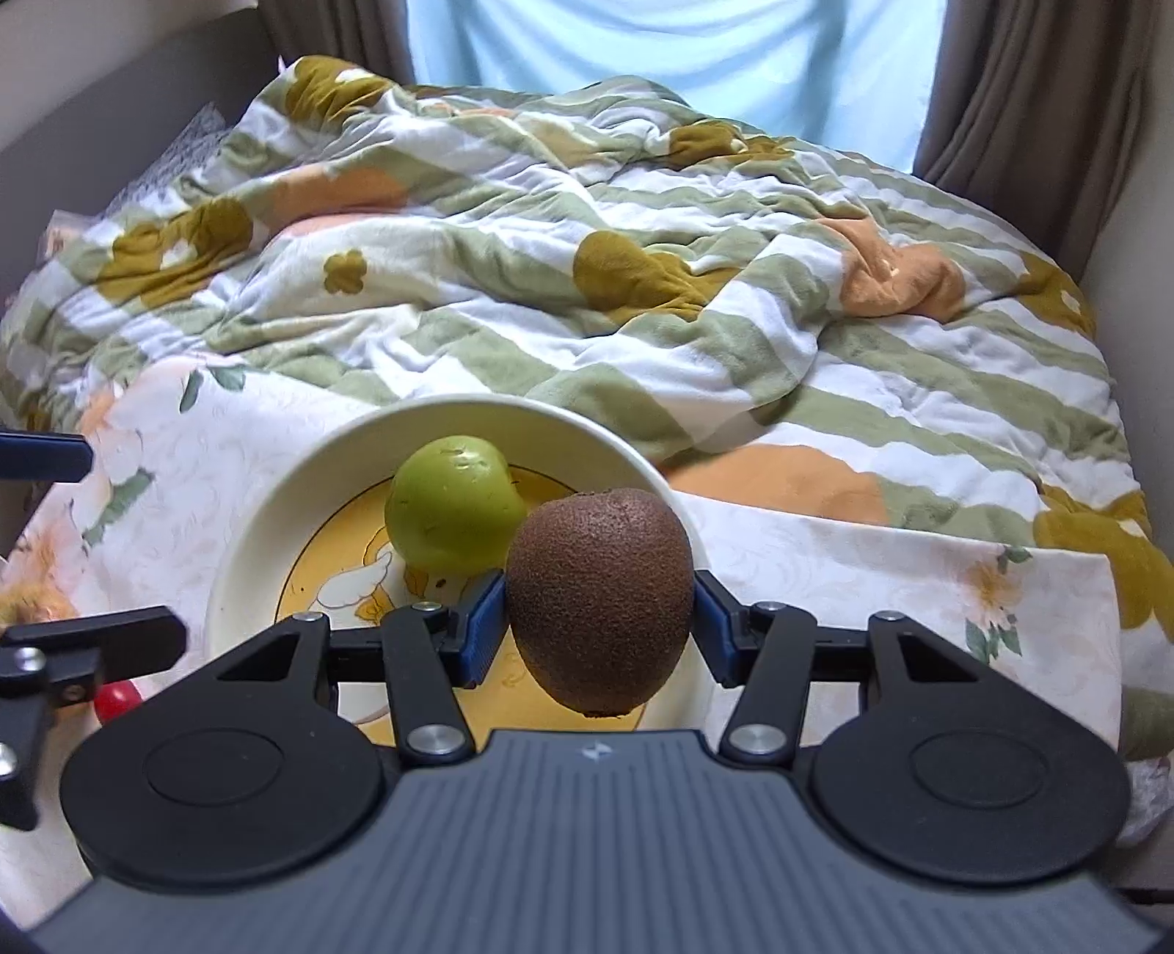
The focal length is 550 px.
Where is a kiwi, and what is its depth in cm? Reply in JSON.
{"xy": [596, 568], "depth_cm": 11.3}
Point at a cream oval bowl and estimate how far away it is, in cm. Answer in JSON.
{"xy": [544, 439], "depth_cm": 22.6}
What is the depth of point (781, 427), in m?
0.480
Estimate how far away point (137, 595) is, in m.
0.203
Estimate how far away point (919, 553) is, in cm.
22.1
